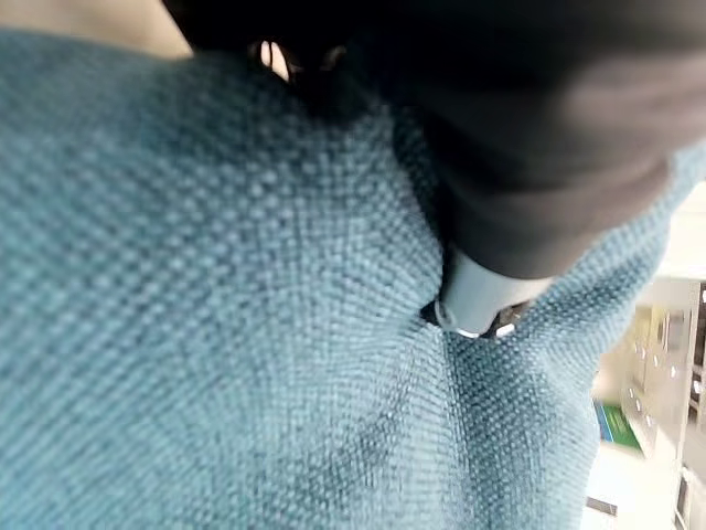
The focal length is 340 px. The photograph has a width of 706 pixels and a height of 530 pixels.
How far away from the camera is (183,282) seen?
0.169ft

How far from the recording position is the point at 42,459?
5.1cm

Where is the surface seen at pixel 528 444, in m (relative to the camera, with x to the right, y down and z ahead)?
(0.045, 0.043, 0.093)

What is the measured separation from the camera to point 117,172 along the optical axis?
0.048m

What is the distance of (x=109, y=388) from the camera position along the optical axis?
5.2cm

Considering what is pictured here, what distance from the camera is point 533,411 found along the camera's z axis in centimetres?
9.2

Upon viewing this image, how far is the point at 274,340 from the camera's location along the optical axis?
0.199 feet

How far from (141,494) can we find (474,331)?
7.5cm

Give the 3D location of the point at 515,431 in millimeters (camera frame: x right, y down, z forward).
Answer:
(42, 39, 93)

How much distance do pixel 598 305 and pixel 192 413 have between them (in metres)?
0.097

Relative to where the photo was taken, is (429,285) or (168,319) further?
(429,285)

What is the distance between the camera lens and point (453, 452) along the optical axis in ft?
0.311

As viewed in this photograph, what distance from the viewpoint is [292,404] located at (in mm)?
69

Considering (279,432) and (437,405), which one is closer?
(279,432)

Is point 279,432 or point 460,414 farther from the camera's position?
point 460,414

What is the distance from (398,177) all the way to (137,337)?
0.161 ft

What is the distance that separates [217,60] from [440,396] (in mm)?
88
